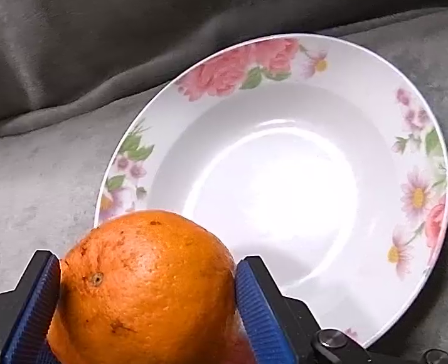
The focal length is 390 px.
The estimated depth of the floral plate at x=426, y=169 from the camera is 5.8in.
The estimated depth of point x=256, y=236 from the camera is 7.5in.
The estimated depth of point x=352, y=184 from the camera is 7.0in.
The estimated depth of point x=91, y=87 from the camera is 12.0in.
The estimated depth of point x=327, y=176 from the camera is 7.3in.
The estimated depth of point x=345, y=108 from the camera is 7.4in.
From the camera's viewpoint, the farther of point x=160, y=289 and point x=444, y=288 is point x=444, y=288.
